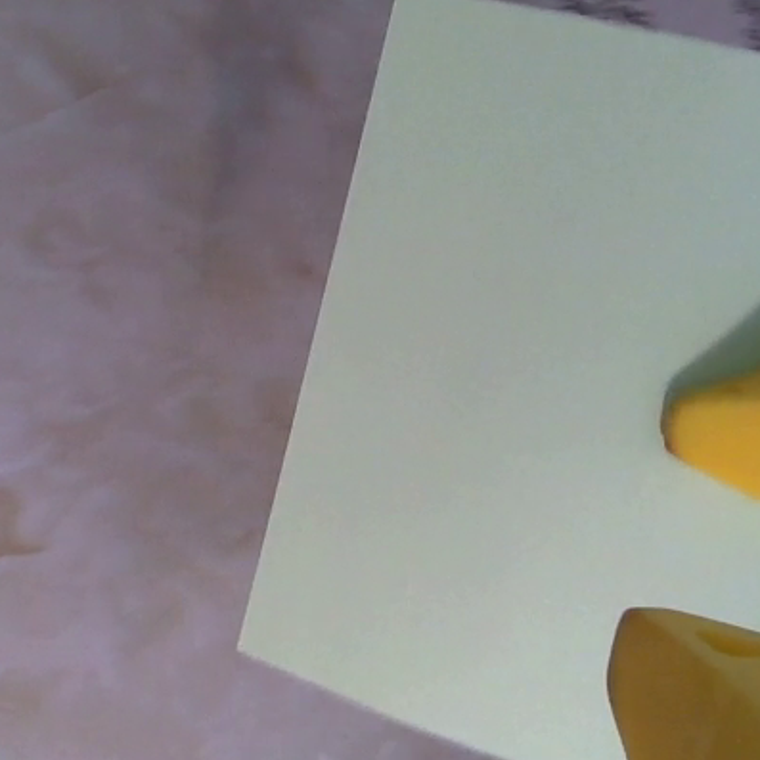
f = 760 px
the paper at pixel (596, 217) from fingertips, gripper axes (inches; use signs: + is left and down and forward) = -2.9, -1.0, 4.4
